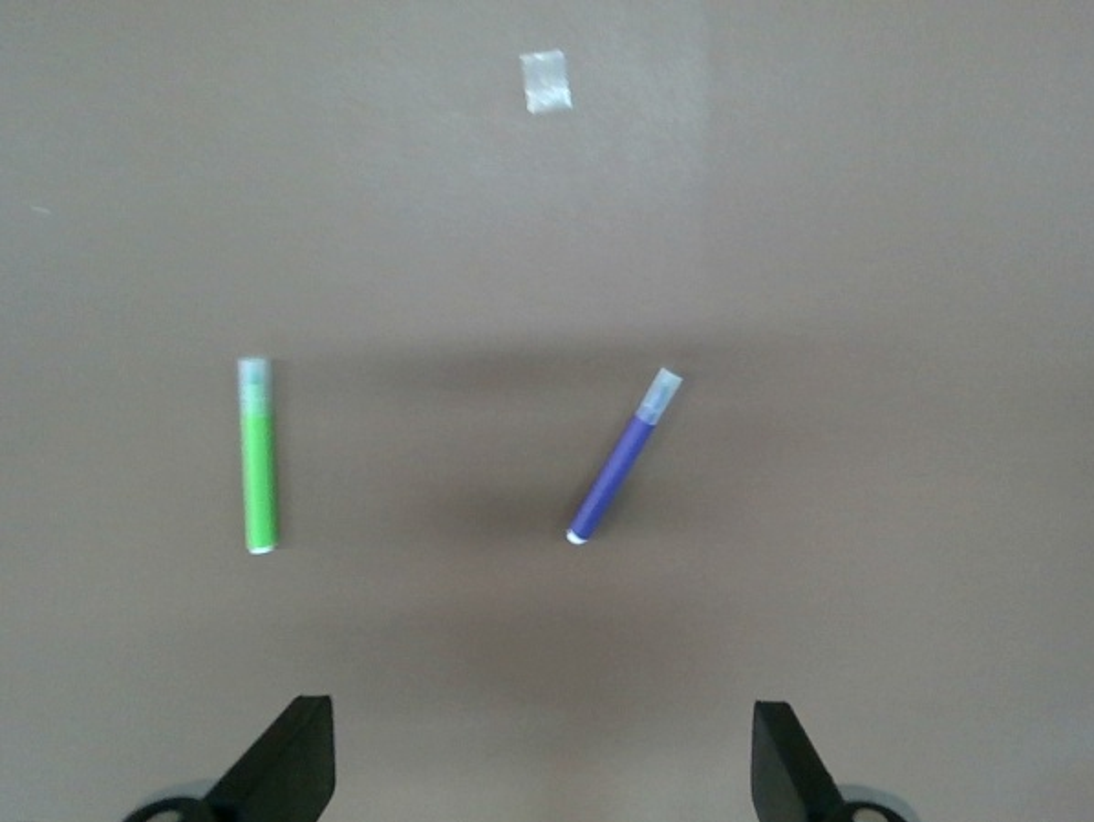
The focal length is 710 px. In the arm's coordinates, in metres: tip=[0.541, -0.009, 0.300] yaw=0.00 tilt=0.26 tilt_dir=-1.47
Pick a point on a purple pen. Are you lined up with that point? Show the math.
Purple pen: pixel (664, 385)
Spot straight below the gripper: (560, 383)
Offset right in the image ≈ 0.067 m
Offset up in the image ≈ -0.002 m
Image right, in the arm's axes = (cos(yaw), sin(yaw)) = (cos(0.00), sin(0.00)) = (1.000, 0.000)
Image up, in the arm's axes = (-sin(yaw), cos(yaw)) = (0.000, 1.000)
Move = offset right × image right + offset up × image up = 0.067 × (1.000, 0.000) + (-0.002) × (0.000, 1.000) = (0.067, -0.002) m
New position = tip + move = (0.541, -0.009) + (0.067, -0.002) = (0.608, -0.011) m
Length of the move = √(0.067² + (-0.002)²) = 0.067 m
Lined up (within 0.02 m)? 0.067 ≥ 0.02, so no
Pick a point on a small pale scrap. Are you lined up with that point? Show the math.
Small pale scrap: pixel (546, 81)
Spot straight below the gripper: (560, 383)
Offset right in the image ≈ -0.003 m
Offset up in the image ≈ 0.176 m
Image right, in the arm's axes = (cos(yaw), sin(yaw)) = (cos(0.00), sin(0.00)) = (1.000, 0.000)
Image up, in the arm's axes = (-sin(yaw), cos(yaw)) = (0.000, 1.000)
Move = offset right × image right + offset up × image up = -0.003 × (1.000, 0.000) + 0.176 × (0.000, 1.000) = (-0.003, 0.176) m
New position = tip + move = (0.541, -0.009) + (-0.003, 0.176) = (0.538, 0.167) m
Length of the move = √((-0.003)² + 0.176²) = 0.176 m
Lined up (within 0.02 m)? 0.176 ≥ 0.02, so no
